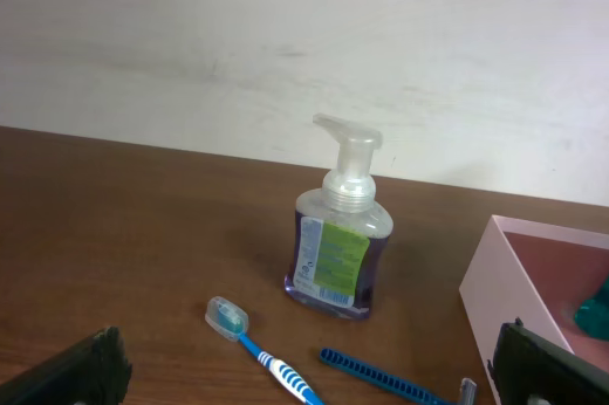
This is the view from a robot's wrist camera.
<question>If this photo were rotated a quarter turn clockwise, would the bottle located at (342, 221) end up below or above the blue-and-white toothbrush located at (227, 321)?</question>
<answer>Below.</answer>
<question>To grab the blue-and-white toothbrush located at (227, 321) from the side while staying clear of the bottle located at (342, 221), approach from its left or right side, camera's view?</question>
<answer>Left.</answer>
